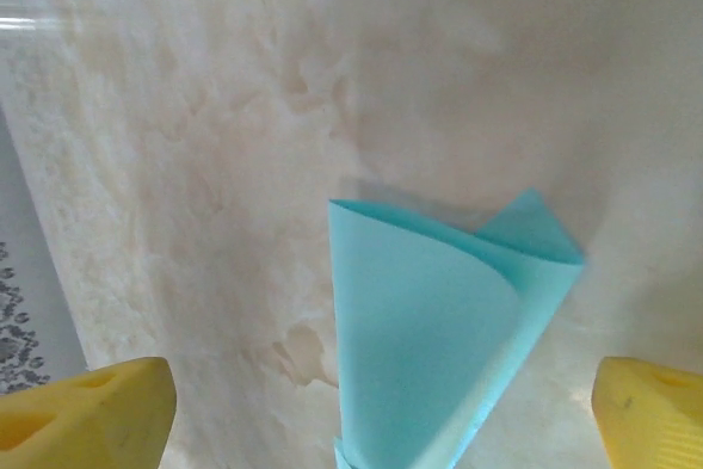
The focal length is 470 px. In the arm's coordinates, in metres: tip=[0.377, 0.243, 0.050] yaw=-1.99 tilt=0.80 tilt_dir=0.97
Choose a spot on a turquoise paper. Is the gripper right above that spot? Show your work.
Turquoise paper: pixel (444, 307)
Spot straight below the gripper: (484, 315)
Error right in the image: about -0.012 m
Error up in the image: about -0.002 m
Image right, in the arm's axes = (cos(yaw), sin(yaw)) = (cos(-1.99), sin(-1.99)) = (-0.407, -0.913)
Image up, in the arm's axes = (-sin(yaw), cos(yaw)) = (0.913, -0.407)
Move = error right * image right + error up * image up = -0.012 * (-0.407, -0.913) + (-0.002) * (0.913, -0.407) = (0.003, 0.012) m
New position = tip + move = (0.377, 0.243) + (0.003, 0.012) = (0.380, 0.255) m
Distance to move = sqrt(0.003^2 + 0.012^2) = 0.012 m
Lined up (within 0.02 m)? 0.012 < 0.02, so yes
